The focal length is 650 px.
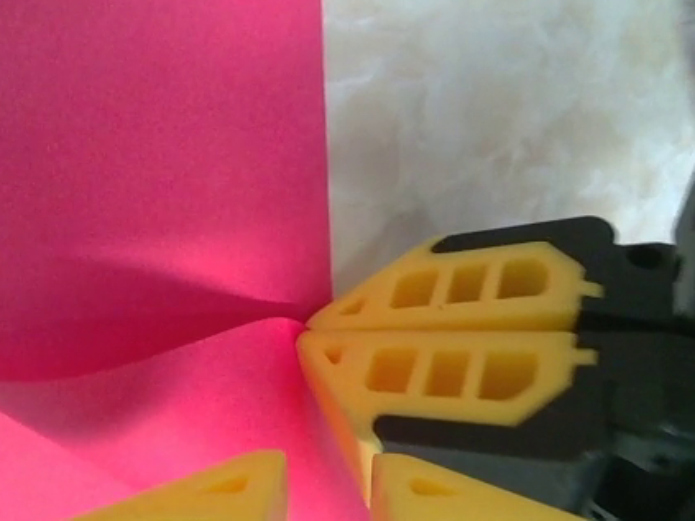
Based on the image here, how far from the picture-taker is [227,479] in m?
0.082

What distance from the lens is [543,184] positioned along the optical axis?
0.644ft

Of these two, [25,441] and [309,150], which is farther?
[309,150]

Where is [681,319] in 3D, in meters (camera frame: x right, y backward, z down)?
(0.055, -0.108, 0.010)

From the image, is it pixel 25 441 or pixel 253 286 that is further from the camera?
pixel 253 286

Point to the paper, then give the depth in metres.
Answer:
(74, 94), 0.111 metres

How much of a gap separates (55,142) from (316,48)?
0.058 metres

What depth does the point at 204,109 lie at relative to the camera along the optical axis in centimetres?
12.6

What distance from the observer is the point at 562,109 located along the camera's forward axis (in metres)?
0.194

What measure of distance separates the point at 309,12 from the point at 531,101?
78 millimetres

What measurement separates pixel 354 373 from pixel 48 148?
2.74 inches

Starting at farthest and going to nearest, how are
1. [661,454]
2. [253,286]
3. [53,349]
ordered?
[253,286]
[53,349]
[661,454]

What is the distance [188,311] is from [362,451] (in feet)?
0.153

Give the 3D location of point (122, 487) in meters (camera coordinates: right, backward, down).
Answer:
(-0.047, -0.133, 0.047)

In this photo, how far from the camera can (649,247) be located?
0.401ft

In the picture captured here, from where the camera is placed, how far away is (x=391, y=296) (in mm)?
140

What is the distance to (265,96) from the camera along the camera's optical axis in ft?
0.438

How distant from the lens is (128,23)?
4.48 inches
